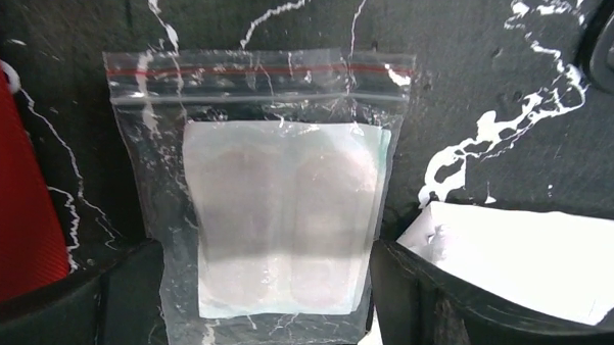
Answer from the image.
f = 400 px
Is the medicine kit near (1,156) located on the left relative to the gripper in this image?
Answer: Yes.
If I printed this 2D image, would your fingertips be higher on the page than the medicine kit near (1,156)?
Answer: No.
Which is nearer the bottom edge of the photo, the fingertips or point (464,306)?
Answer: Point (464,306).
